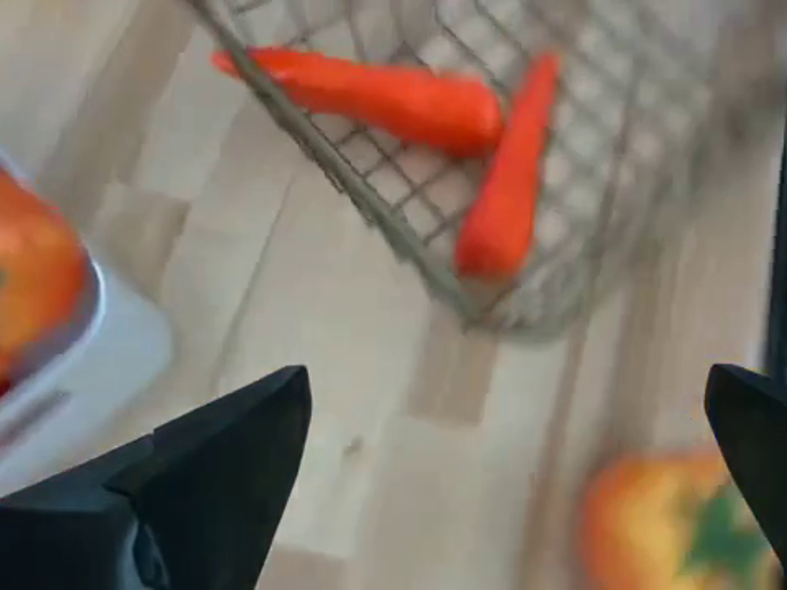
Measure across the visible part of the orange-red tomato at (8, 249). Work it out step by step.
Real span ≈ 6.9 cm
Edges: (8, 177), (8, 376)
Span in the image = 376 − 177 = 199 px
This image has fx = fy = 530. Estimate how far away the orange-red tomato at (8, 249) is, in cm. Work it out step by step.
Depth = focal length × real span / span in the image = 530 × 6.9 / 199 = 18.4 cm
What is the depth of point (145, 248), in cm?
27.0
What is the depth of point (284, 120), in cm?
29.6
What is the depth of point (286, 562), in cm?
23.9
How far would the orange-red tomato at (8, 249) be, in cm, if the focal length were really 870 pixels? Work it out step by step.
Depth = focal length × real span / span in the image = 870 × 6.9 / 199 = 30.2 cm
